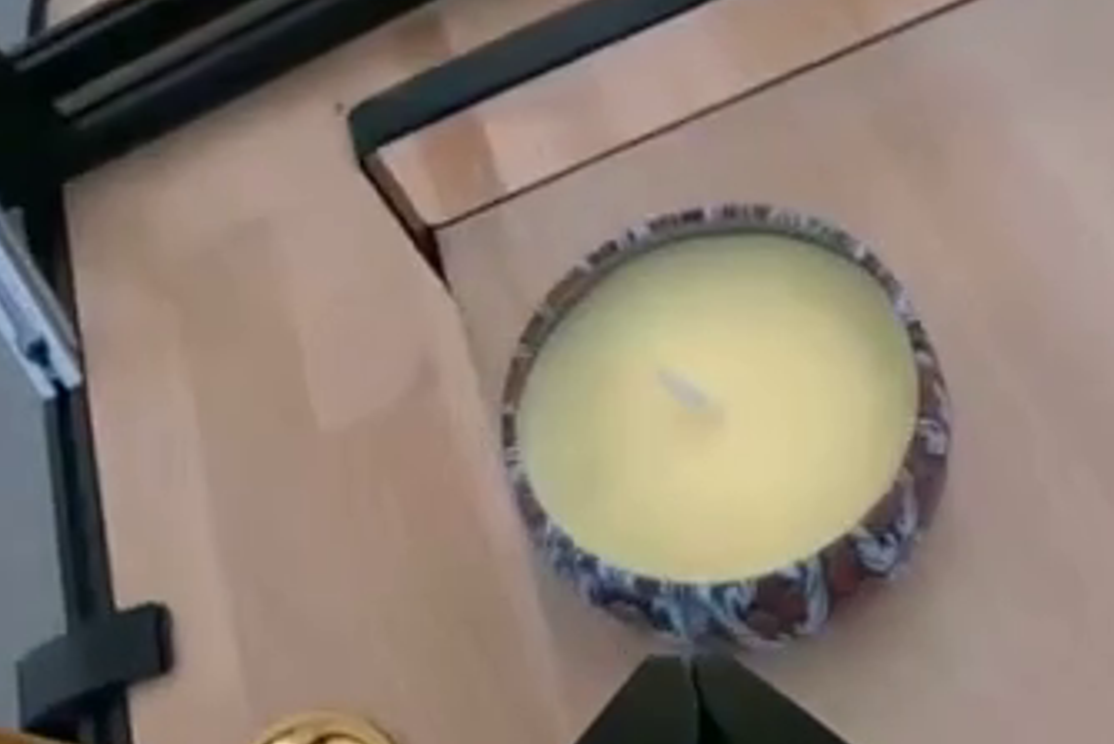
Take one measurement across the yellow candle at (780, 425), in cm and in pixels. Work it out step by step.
Physical size: about 6.1 cm
Endpoints: (501, 425), (948, 425)
Apparent size = 948 - 501 = 447 px
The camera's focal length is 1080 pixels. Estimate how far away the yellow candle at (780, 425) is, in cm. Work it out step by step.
Distance from the camera = focal length * physical size / apparent size = 1080 * 6.1 / 447 = 14.7 cm
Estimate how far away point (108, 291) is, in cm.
44.3
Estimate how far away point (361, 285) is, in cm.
40.6
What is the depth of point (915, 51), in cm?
19.7
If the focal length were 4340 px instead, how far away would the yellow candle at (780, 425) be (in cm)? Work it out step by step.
Distance from the camera = focal length * physical size / apparent size = 4340 * 6.1 / 447 = 59.2 cm
